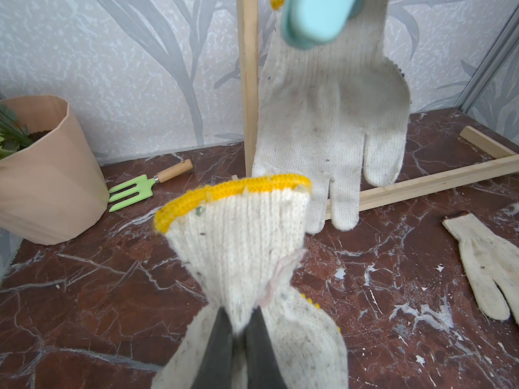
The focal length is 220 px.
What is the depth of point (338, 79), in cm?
16.3
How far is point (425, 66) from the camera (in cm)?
58.8
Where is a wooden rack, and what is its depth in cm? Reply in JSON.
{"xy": [427, 182], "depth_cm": 40.3}
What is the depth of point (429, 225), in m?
0.393
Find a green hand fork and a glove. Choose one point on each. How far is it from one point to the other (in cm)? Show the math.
Green hand fork: at (142, 188), depth ≈ 47.2 cm
Glove: at (334, 91), depth ≈ 16.6 cm
Gap across the image ≈ 29.3 cm
Depth gap = 47.2 − 16.6 = 30.6 cm
Straight-line distance = √(gap across the image² + depth gap²) = √(29.3² + 30.6²) = 42.4 cm
